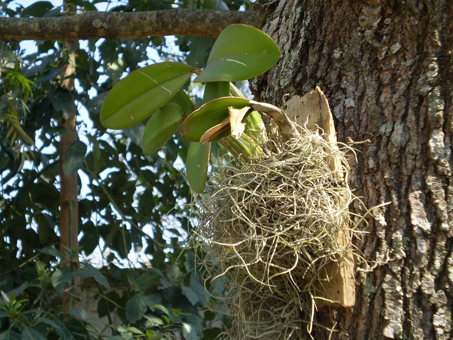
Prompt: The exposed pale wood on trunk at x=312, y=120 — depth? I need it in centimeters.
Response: 126.5 centimeters

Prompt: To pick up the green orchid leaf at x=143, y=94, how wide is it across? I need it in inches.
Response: 3.1 inches

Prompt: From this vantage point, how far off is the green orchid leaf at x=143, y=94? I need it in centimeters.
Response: 127.2 centimeters

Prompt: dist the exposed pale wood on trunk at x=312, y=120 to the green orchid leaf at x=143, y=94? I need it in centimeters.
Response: 30.1 centimeters

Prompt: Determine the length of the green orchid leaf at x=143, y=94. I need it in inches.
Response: 7.1 inches

